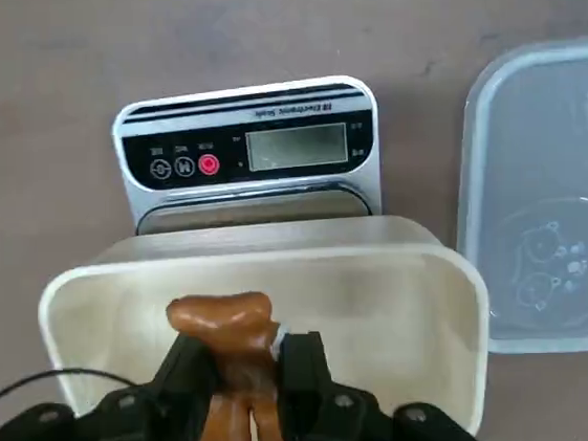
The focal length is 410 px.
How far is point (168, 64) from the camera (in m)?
0.228
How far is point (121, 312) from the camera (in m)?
0.236
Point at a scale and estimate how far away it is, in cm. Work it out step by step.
Pixel: (252, 151)
Opposite edges: (119, 165), (378, 143)
Span in the image = √((378 − 119)² + (165 − 143)²) = 260 px
Physical span ≈ 14.7 cm
Depth = focal length × physical span / span in the image = 410 × 14.7 / 260 = 23.2 cm
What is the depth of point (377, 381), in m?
0.231
